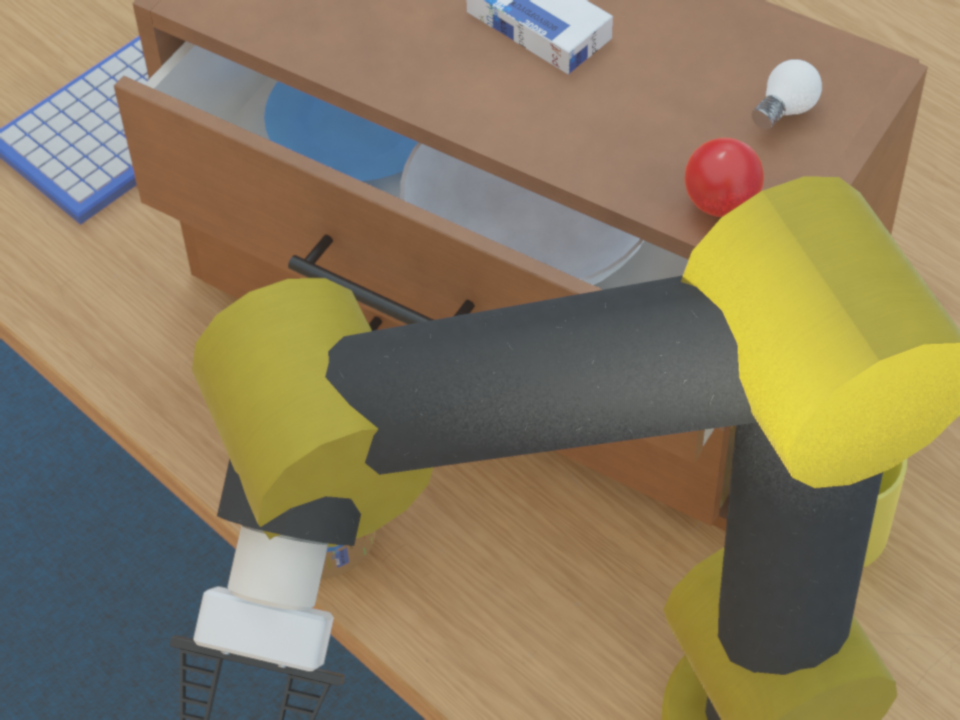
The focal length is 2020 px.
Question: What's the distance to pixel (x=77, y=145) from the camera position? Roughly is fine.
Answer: 6 feet

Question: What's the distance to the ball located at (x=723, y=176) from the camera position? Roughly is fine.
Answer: 4 feet

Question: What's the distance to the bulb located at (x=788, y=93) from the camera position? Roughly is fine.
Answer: 4 feet

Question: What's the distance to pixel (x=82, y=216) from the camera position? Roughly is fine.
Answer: 6 feet

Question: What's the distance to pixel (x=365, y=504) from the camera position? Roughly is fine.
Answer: 4 feet

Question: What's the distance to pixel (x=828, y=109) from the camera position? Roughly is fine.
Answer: 4 feet

